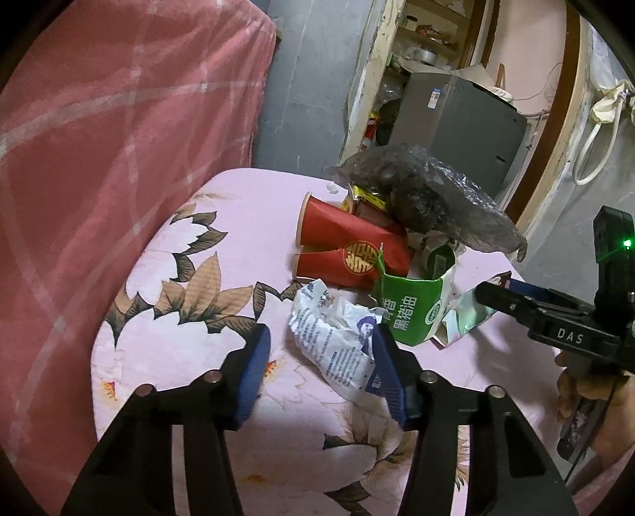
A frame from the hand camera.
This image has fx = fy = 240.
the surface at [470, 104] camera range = 68 centimeters
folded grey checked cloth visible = no
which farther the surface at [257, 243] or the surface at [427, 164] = the surface at [257, 243]
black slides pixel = can't see any black slides
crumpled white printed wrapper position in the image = [337, 341]
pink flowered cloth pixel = [222, 222]
